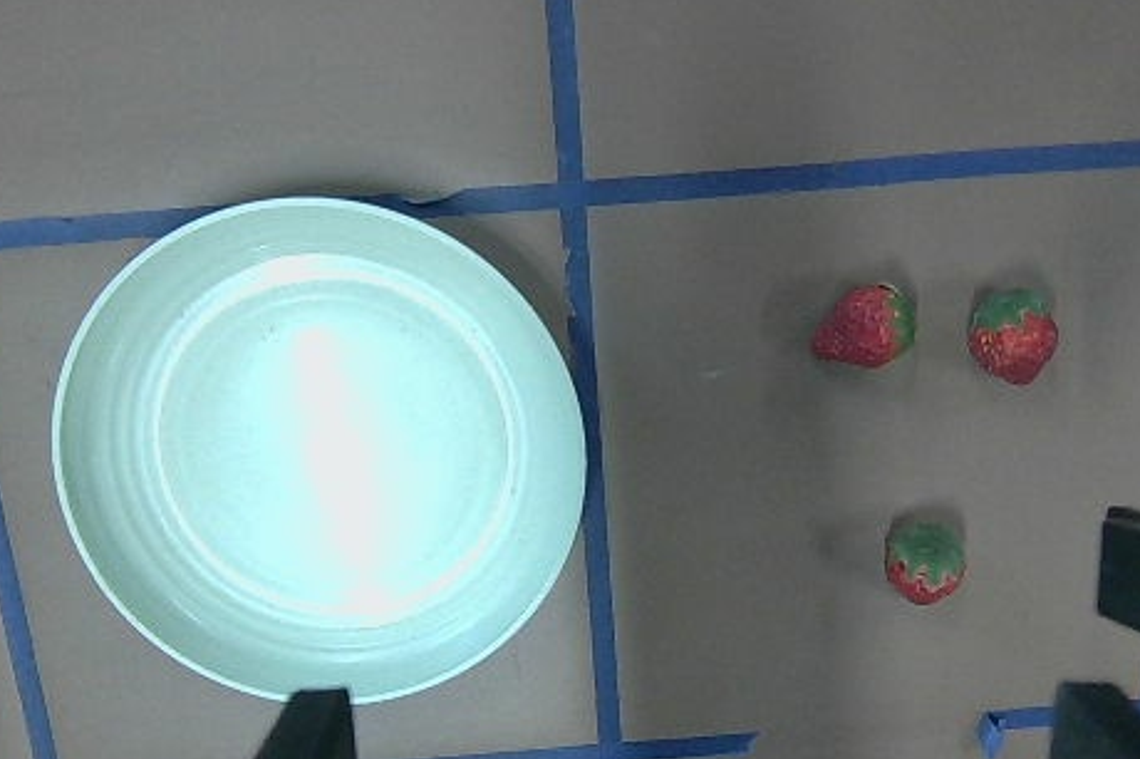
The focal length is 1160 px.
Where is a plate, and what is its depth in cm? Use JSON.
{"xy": [318, 452], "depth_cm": 45.1}
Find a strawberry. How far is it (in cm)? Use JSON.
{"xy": [871, 328], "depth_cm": 42.6}
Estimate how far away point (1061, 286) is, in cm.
45.4
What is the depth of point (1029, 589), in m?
0.49
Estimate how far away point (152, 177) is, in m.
0.43
